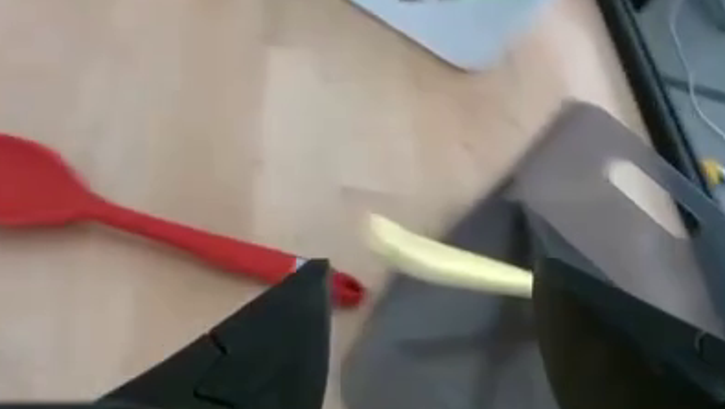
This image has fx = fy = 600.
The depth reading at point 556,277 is 10 centimetres.
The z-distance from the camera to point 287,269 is 28 centimetres.
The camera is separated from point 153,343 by 26 centimetres.
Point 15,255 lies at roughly 26 centimetres from the camera.
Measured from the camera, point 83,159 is 29 centimetres away.
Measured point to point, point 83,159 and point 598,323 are 27 centimetres apart.
